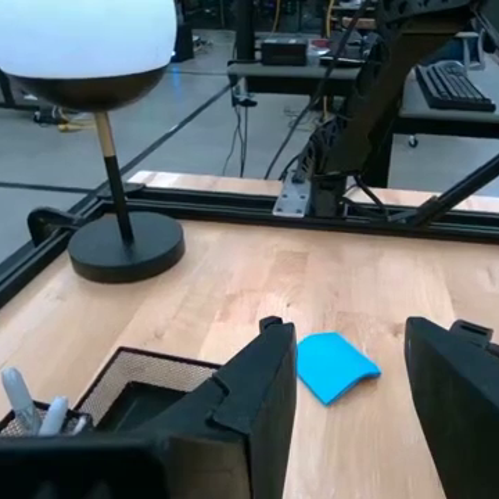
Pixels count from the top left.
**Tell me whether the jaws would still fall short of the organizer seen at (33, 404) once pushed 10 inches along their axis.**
Nope.

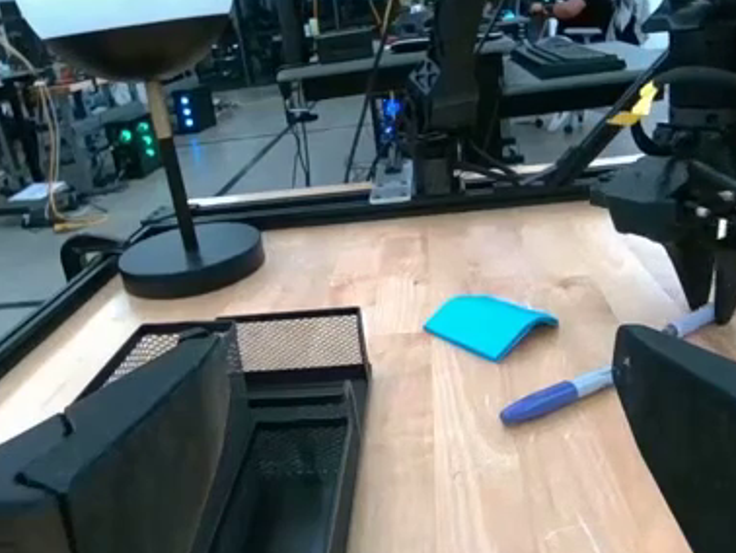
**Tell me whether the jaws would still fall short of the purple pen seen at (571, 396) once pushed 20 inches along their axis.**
Nope.

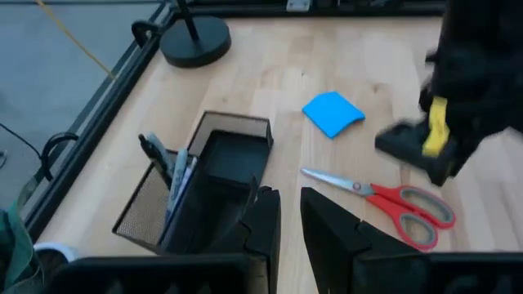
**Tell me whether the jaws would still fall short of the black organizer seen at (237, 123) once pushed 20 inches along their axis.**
Nope.

